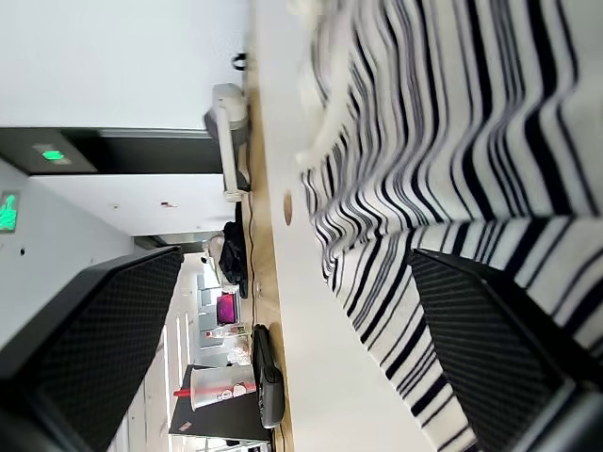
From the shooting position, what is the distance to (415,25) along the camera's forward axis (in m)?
0.12

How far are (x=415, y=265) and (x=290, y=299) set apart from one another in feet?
0.97

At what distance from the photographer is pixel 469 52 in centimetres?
10.0

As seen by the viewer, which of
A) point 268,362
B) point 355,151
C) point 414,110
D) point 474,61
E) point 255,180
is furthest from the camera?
point 255,180

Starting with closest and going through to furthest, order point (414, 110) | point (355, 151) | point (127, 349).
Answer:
point (127, 349) → point (414, 110) → point (355, 151)

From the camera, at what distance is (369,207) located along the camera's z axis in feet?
0.53

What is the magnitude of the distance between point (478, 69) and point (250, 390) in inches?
29.05

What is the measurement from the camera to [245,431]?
685mm

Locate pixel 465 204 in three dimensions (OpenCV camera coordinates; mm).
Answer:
(59, -13, 104)

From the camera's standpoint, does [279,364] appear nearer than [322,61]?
No

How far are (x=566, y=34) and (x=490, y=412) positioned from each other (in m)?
0.10

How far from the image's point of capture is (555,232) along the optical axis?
0.259 feet

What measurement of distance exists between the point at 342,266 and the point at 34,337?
0.17m

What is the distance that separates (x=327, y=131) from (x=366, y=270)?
0.358 feet

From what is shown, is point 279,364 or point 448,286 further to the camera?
point 279,364

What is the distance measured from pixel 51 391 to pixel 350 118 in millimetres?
181

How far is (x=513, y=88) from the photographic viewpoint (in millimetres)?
87

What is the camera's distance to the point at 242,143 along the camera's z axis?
2.262 feet

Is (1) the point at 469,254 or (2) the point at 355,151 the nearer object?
(1) the point at 469,254

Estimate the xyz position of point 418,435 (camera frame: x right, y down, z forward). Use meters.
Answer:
(0.055, 0.093, 0.136)

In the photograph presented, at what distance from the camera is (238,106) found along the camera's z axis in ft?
2.10

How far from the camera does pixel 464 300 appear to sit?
0.07m

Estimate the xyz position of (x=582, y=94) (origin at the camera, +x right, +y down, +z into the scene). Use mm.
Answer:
(71, -37, 70)
